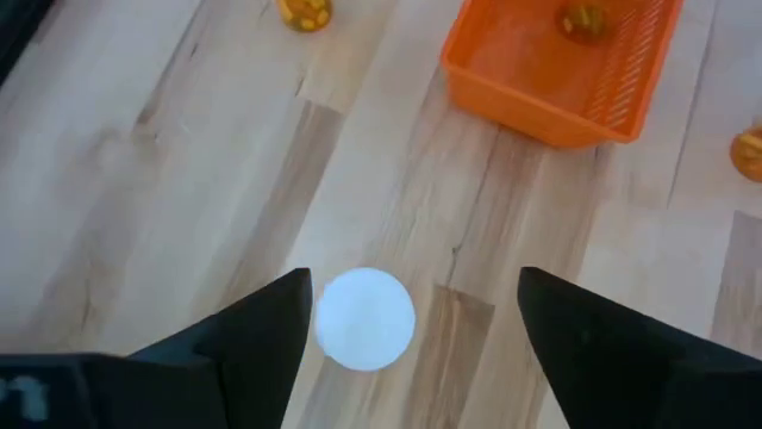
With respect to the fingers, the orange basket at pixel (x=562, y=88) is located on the right.
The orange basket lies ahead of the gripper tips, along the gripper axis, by 18 centimetres.
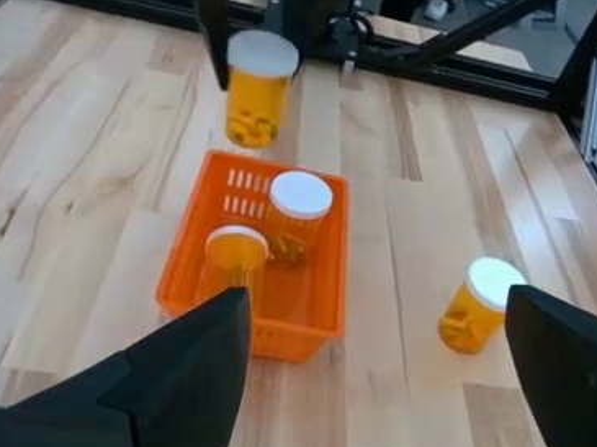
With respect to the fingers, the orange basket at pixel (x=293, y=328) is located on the left.
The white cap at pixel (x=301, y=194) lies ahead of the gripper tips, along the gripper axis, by 27 centimetres.
